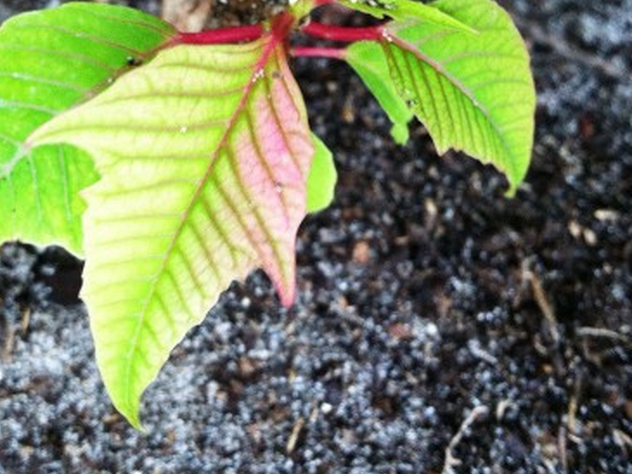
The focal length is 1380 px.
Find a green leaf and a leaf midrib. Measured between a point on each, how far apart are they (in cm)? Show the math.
Green leaf: pixel (184, 196), depth ≈ 28.6 cm
Leaf midrib: pixel (191, 208), depth ≈ 28.5 cm
Difference in the image plane ≈ 0.3 cm
Depth difference = 28.6 - 28.5 = 0.1 cm
Total distance = sqrt(difference in the image plane^2 + depth difference^2) = sqrt(0.3^2 + 0.1^2) = 0.3 cm
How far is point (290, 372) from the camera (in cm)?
36.3
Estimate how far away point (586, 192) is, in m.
0.406
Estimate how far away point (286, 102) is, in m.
0.296
